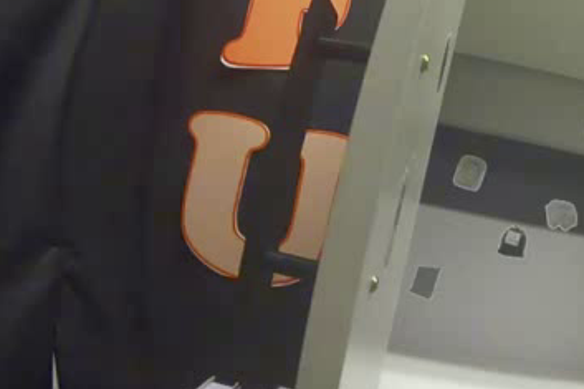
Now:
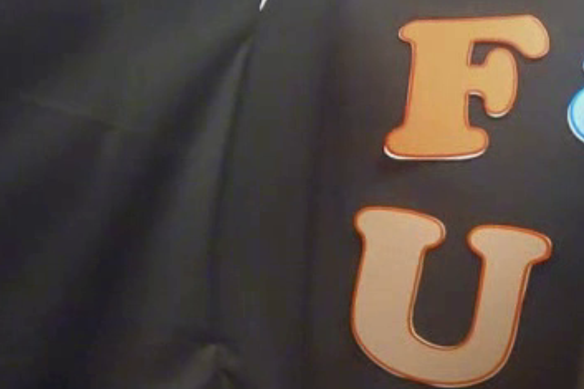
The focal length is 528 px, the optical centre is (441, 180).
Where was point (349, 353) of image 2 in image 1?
[179, 254]
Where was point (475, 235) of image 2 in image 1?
[299, 141]
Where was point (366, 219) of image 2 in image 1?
[199, 123]
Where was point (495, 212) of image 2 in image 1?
[317, 119]
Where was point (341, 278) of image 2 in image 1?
[174, 181]
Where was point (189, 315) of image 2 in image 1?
[35, 214]
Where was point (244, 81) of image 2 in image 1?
out of view
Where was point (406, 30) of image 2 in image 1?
out of view
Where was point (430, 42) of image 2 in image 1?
out of view
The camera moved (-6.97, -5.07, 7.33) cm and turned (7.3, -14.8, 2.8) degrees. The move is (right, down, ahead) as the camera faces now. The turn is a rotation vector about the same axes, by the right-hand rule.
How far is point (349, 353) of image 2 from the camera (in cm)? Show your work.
In image 1: (179, 254)
Lens distortion: too large to triangulate
Depth ~ 81.4 cm
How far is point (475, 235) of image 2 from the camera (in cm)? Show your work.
In image 1: (299, 141)
Lens distortion: too large to triangulate
Depth ~ 83.1 cm
